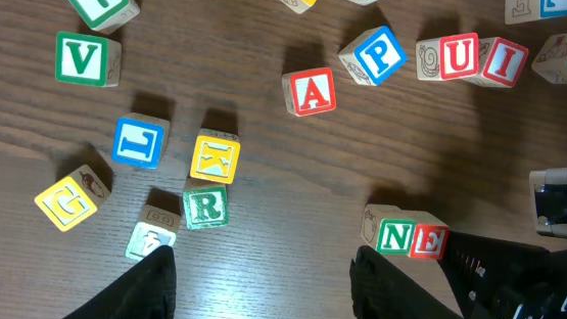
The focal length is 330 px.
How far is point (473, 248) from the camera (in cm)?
24.4
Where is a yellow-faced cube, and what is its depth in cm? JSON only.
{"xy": [216, 153], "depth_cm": 22.7}
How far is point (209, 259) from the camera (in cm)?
27.7
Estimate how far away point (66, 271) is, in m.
0.263
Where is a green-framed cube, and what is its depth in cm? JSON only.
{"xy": [89, 54], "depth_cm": 20.4}
